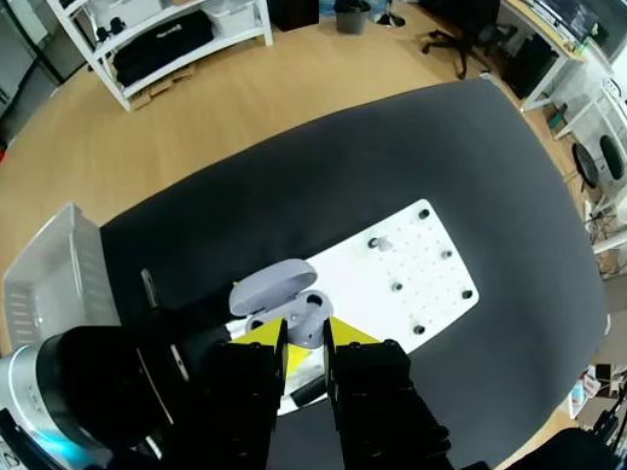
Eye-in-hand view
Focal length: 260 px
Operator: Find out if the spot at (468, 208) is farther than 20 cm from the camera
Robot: yes
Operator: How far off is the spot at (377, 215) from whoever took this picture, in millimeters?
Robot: The spot at (377, 215) sits about 319 mm away.
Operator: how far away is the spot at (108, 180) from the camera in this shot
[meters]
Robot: About 1.184 m from the camera.
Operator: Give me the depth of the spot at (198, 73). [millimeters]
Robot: It's 1397 mm away.
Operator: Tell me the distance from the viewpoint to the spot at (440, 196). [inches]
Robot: I'd say 12.8 in.
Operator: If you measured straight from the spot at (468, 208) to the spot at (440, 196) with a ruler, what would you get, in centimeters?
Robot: About 4.8 cm apart.
